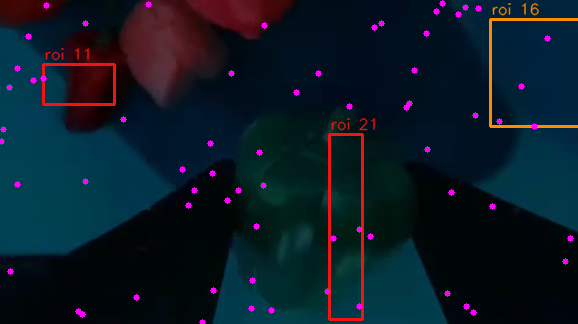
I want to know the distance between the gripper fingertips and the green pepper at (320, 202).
0.025 m
